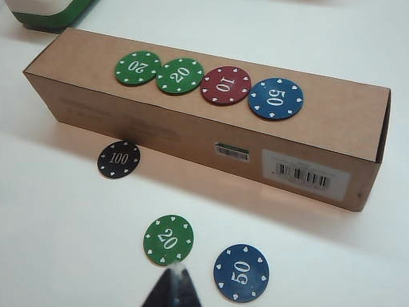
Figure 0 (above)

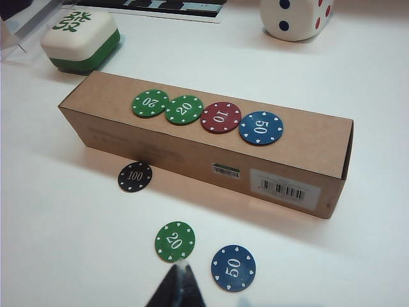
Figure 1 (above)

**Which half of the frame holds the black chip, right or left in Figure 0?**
left

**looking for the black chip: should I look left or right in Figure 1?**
left

